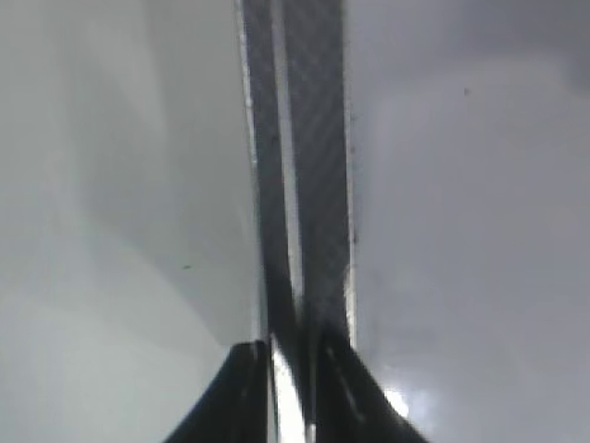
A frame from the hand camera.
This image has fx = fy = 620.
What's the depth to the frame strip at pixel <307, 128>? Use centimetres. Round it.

11 centimetres

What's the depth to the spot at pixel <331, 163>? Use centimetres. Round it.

12 centimetres

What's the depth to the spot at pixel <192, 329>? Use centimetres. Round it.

12 centimetres

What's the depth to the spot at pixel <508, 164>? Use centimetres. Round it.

12 centimetres

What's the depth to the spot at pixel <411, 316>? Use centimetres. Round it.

13 centimetres

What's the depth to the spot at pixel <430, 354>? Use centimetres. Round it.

13 centimetres

